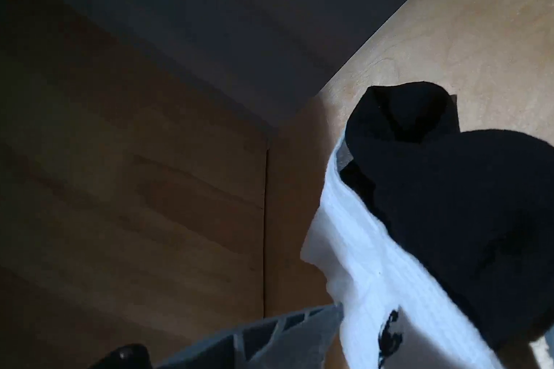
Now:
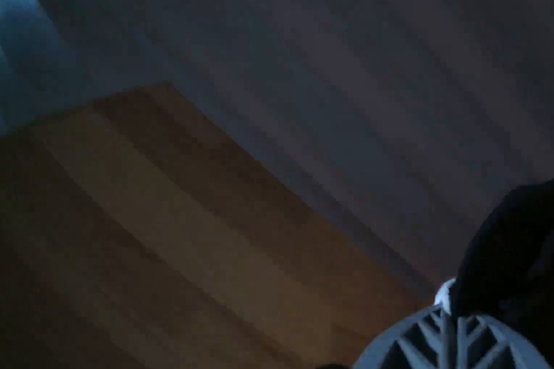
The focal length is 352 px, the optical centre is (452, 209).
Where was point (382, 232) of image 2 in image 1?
[254, 107]
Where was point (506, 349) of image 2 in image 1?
on the gripper
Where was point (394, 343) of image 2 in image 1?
on the gripper
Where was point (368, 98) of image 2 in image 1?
out of view
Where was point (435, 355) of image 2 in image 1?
on the gripper
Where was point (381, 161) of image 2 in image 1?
[238, 17]
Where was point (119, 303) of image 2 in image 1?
out of view
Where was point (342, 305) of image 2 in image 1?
[147, 137]
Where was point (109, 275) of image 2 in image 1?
out of view
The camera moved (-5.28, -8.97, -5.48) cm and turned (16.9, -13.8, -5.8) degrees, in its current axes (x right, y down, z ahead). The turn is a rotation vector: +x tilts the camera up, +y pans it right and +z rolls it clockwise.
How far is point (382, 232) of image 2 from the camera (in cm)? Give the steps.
Match in image 1: (254, 107)
Lens distortion: too large to triangulate
Depth ≈ 100.7 cm
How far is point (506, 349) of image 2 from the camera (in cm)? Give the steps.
Match in image 1: it moves with the camera, so can't triangulate
Depth ≈ 8.9 cm
